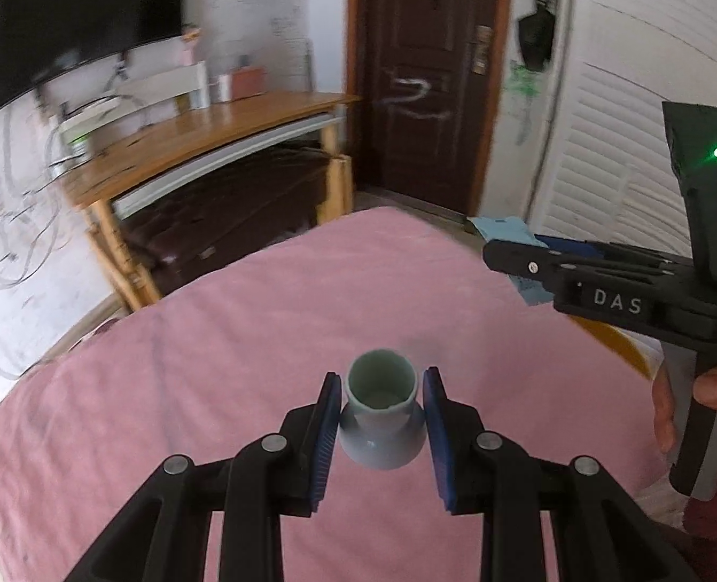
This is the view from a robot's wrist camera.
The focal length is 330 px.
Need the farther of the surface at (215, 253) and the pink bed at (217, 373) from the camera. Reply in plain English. Measured from the camera, the farther of the surface at (215, 253) and the pink bed at (217, 373) is the surface at (215, 253).
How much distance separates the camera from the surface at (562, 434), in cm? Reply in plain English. From the viewpoint of this photo, the surface at (562, 434) is 17.6 cm away.
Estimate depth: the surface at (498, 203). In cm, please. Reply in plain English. From where the picture was taken, the surface at (498, 203) is about 157.2 cm away.
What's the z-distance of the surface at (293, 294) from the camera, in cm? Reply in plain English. From where the picture was taken, the surface at (293, 294) is about 28.2 cm away.
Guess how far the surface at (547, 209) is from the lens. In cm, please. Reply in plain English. The camera depth at the surface at (547, 209) is 88.0 cm.
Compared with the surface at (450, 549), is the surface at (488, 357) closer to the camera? no
